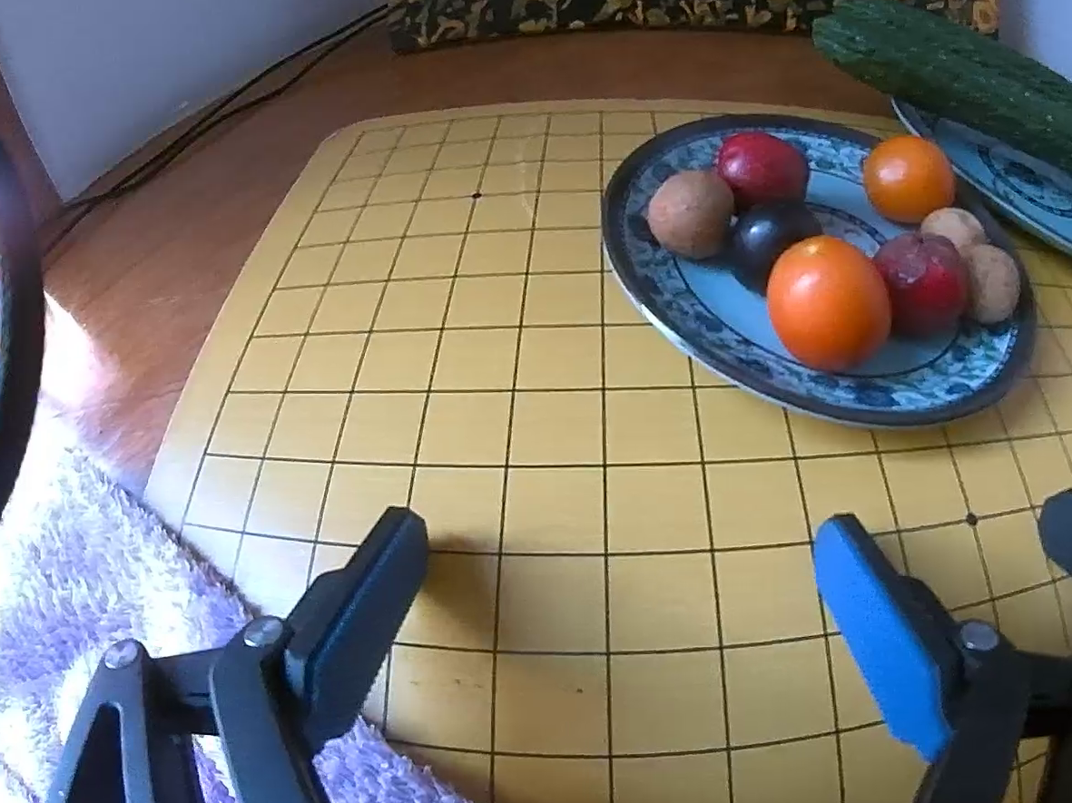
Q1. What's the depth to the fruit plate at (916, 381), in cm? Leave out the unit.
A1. 14.1

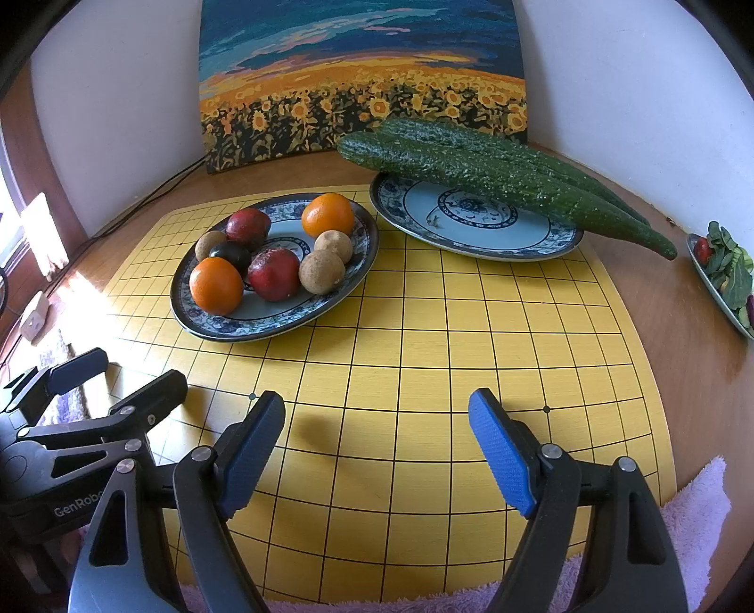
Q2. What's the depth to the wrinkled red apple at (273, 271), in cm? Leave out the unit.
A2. 14.5

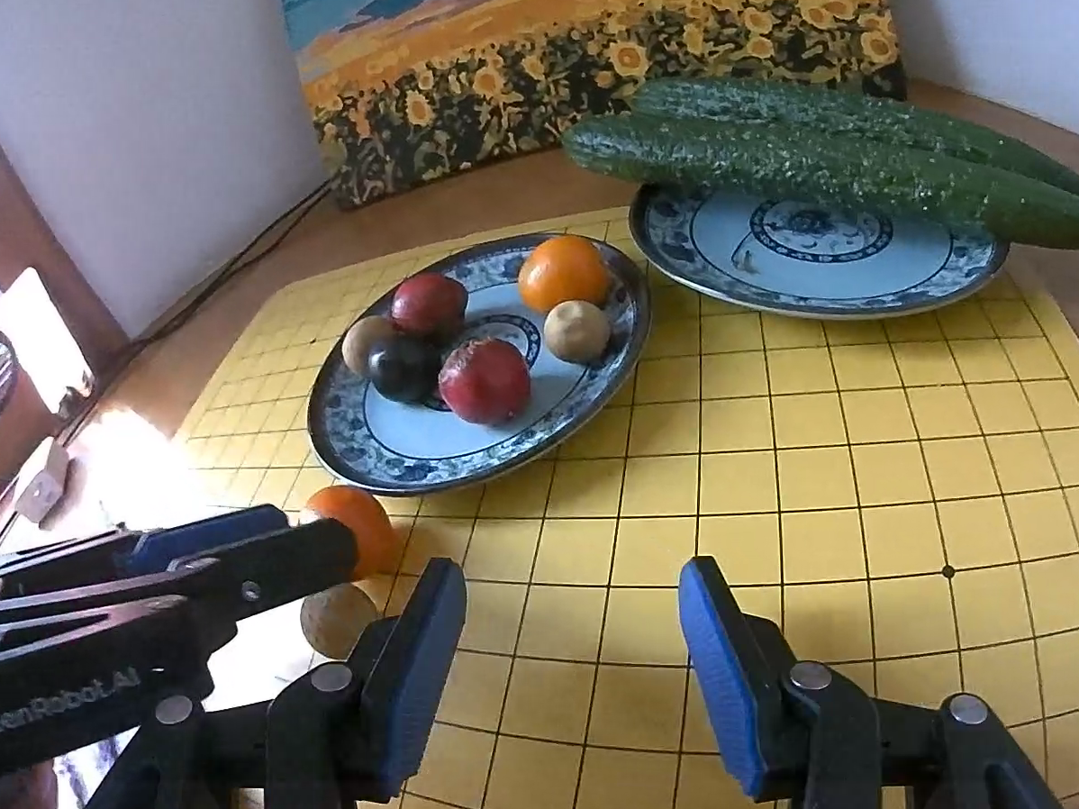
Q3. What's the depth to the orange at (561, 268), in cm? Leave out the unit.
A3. 20.6

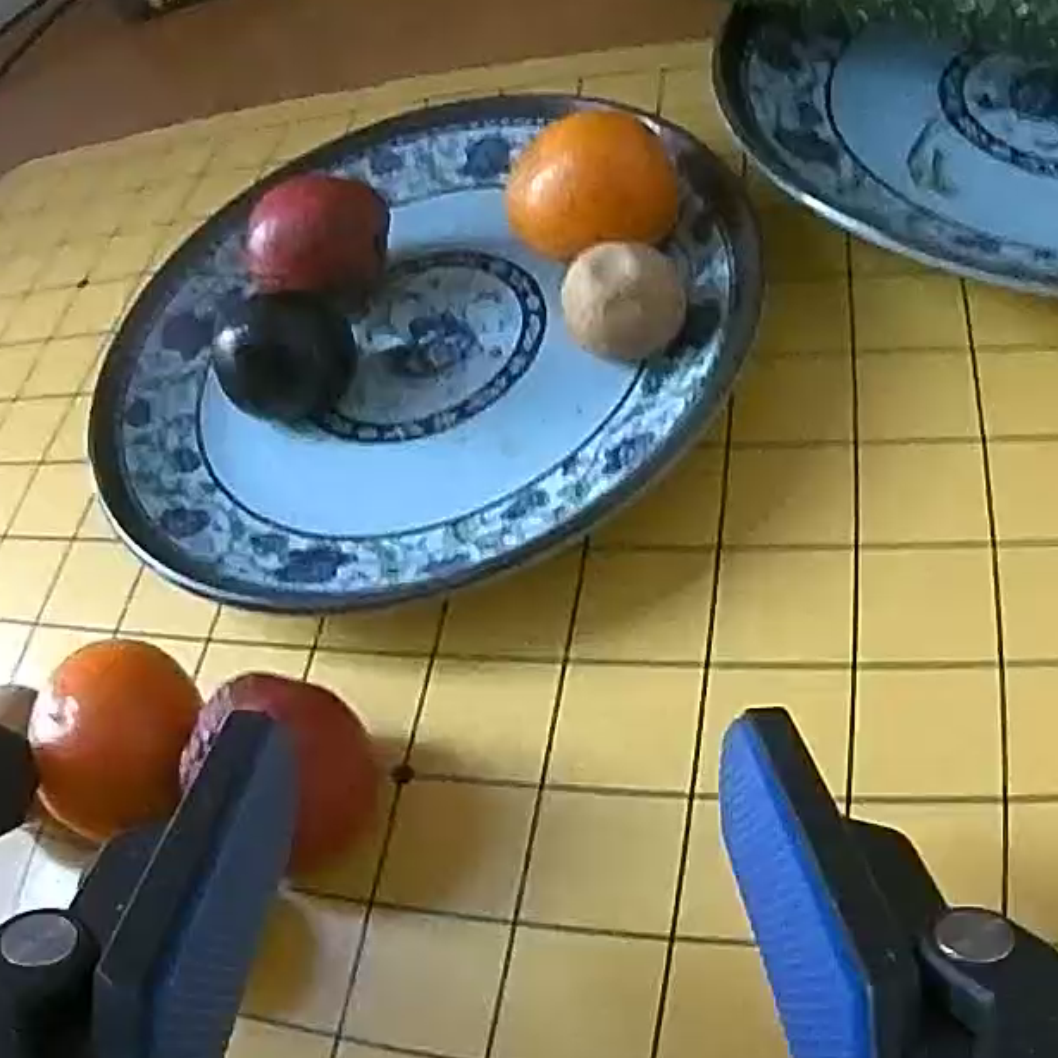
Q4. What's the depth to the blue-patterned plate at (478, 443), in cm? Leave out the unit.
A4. 20.6

